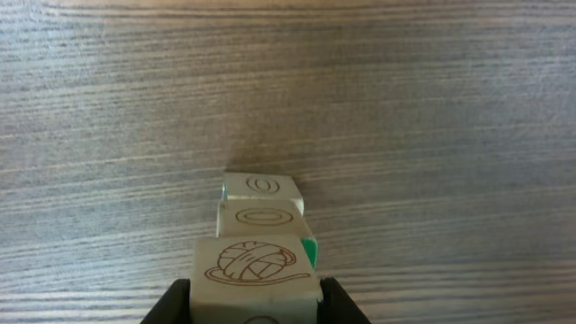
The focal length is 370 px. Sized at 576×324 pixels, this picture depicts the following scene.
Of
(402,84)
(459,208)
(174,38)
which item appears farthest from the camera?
(459,208)

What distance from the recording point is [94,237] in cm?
16.4

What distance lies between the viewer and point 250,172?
168 millimetres

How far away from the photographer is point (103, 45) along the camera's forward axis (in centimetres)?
14.3

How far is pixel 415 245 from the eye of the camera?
0.652 ft

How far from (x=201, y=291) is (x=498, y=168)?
0.17m

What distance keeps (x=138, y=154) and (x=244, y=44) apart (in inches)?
2.58

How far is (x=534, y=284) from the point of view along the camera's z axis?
0.22 metres

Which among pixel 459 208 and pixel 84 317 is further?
pixel 459 208

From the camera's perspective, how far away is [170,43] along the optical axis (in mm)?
148

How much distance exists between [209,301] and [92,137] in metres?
0.11

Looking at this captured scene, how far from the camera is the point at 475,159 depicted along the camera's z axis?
0.19 meters

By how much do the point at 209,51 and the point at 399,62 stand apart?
3.27 inches

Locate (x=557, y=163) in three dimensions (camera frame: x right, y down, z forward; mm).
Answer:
(137, 1, 201)

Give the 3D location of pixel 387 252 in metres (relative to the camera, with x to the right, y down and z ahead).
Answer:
(0.051, 0.047, 0.196)

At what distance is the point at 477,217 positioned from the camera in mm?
201

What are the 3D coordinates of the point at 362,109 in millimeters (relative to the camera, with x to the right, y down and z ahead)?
(33, -23, 172)

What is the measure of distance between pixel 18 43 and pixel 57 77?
0.060 ft

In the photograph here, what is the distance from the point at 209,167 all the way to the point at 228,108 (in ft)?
0.09

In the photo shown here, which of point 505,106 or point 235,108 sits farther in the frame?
point 505,106

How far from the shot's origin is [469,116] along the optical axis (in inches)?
7.22

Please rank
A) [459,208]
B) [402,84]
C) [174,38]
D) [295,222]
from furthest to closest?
[459,208] > [402,84] > [174,38] > [295,222]

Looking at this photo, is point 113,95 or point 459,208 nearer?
point 113,95
